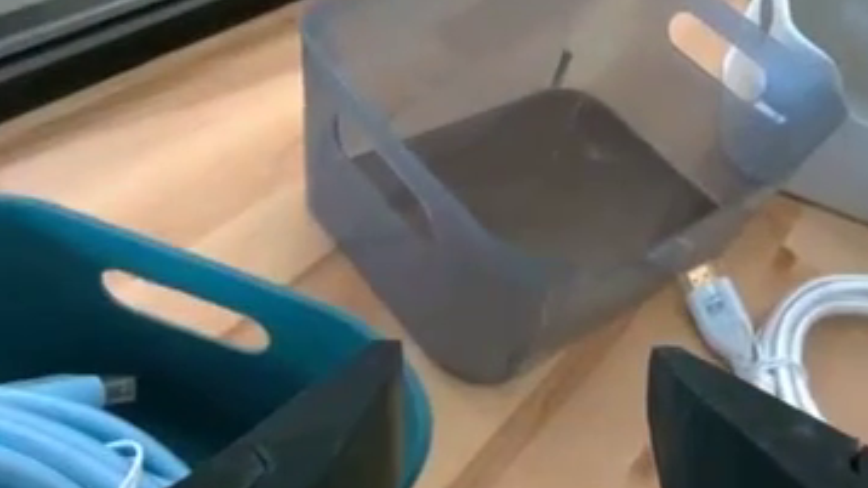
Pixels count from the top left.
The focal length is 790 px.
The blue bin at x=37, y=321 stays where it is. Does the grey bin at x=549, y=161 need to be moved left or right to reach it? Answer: Left.
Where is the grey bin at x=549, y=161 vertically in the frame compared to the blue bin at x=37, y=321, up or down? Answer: Up.
